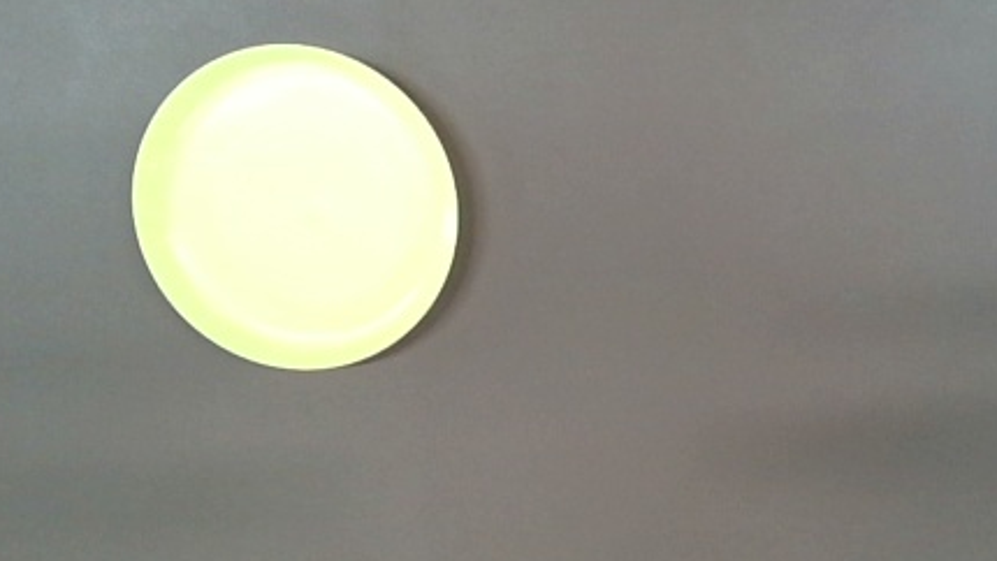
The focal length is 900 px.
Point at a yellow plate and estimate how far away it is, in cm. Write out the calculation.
Pixel: (295, 195)
Endpoints: (133, 206), (457, 206)
Size in the image = 457 - 133 = 324 px
Actual size ≈ 18.6 cm
Distance = focal length · actual size / size in the image = 900 · 18.6 / 324 = 51.7 cm
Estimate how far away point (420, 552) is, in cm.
56.9
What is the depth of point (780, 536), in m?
0.568
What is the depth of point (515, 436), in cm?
55.5
